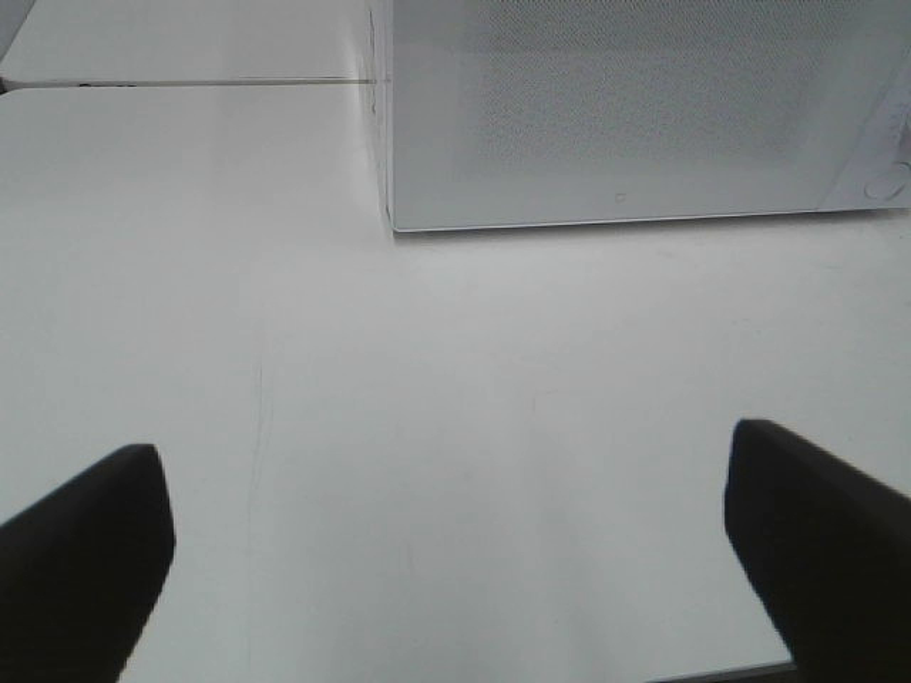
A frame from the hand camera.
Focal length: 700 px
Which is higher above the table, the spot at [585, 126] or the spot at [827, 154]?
spot at [585, 126]
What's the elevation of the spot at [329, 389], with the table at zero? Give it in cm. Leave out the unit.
0.0
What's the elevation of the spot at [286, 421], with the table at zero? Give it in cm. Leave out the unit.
0.0
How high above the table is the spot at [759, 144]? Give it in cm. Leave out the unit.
8.4
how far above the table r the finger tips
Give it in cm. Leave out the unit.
25.8
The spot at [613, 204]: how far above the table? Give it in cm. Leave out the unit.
3.4
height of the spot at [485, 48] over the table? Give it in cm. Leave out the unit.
16.3
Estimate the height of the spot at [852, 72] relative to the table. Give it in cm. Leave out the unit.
13.8
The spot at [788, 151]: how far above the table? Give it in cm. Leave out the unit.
7.6
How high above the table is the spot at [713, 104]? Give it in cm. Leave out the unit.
11.7
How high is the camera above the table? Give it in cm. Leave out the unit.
36.9
